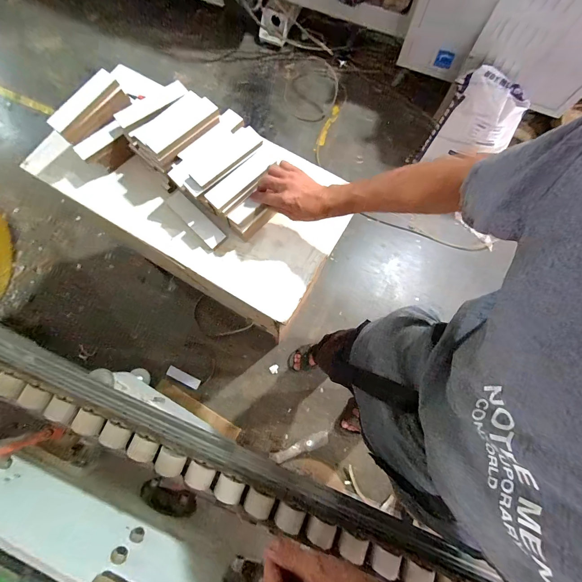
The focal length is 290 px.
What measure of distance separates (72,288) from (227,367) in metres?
0.820

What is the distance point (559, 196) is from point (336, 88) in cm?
183.3

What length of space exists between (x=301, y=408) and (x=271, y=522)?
0.894 m

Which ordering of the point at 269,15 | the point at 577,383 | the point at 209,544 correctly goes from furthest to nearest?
the point at 269,15 → the point at 209,544 → the point at 577,383

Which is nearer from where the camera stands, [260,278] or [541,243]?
[541,243]

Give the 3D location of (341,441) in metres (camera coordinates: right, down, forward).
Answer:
(0.203, 0.605, 1.187)

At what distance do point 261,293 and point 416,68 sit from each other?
1660 mm

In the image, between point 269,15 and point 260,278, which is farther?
point 269,15

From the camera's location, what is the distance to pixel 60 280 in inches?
54.34

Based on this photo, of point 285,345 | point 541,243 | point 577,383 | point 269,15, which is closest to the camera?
point 577,383

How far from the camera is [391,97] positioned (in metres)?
1.684

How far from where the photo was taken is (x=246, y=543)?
515 mm

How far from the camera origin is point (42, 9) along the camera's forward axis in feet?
5.555

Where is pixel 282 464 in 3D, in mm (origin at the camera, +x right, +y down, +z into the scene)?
(-32, 677, 1149)

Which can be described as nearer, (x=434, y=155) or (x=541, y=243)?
(x=541, y=243)

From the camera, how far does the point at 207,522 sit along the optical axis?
0.526 metres

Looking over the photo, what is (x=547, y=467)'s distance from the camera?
18.3 centimetres

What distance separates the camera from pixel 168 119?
58.3cm

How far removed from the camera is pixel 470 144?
4.531 feet

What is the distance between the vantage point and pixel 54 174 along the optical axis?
0.646 metres

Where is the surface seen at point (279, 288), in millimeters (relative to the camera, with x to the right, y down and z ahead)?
(-22, -6, 590)

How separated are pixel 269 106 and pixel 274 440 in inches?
64.54

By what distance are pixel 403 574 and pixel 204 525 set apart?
13.23 inches
